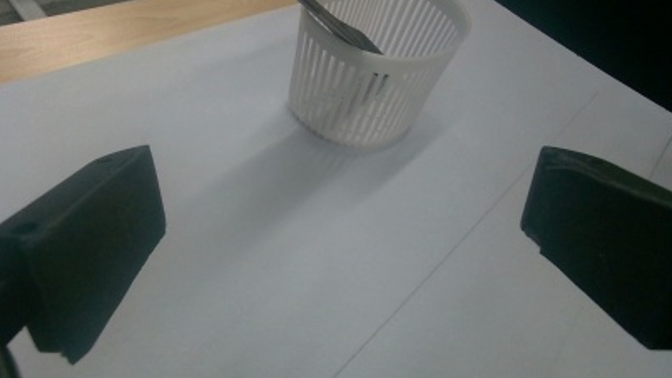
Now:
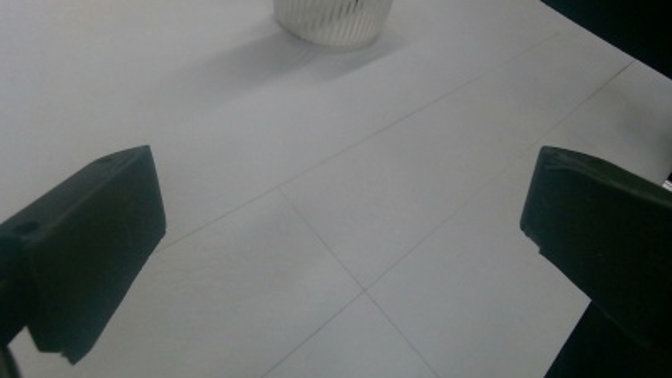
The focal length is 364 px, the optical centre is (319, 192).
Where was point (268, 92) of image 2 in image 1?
[294, 227]
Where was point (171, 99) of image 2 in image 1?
[173, 256]
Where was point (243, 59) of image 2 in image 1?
[259, 177]
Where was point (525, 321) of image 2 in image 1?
out of view
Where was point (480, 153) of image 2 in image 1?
[550, 281]
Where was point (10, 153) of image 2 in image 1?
out of view
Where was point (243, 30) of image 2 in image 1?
[255, 132]
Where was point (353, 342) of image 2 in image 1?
out of view
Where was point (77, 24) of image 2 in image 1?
[45, 147]
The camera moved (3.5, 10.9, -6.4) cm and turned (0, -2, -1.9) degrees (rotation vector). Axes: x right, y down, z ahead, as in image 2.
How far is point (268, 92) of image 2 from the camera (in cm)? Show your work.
In image 1: (294, 227)
Lens distortion: small
With the camera's turn undone = (294, 227) rotated by (0, 2, 1.9) degrees = (306, 226)
Disparity in y = 226 - 92 = 134 px
Pixels from centre = 226 - 192 = 34 px
Depth = (focal length * move down - pixels from centre * move ahead) / disparity = (364 * 10.9 - 34 * (-6.4)) / 134 = (3967.6 - (-217.6)) / 134 = 4185.2 / 134 = 31.2 cm
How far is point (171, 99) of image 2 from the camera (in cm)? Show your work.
In image 1: (173, 256)
Lens distortion: small
With the camera's turn undone = (173, 256) rotated by (0, 2, 1.9) degrees = (186, 251)
Disparity in y = 251 - 99 = 152 px
Pixels from centre = 251 - 192 = 59 px
Depth = (focal length * move down - pixels from centre * move ahead) / disparity = (364 * 10.9 - 59 * (-6.4)) / 152 = (3967.6 - (-377.6)) / 152 = 4345.2 / 152 = 28.6 cm
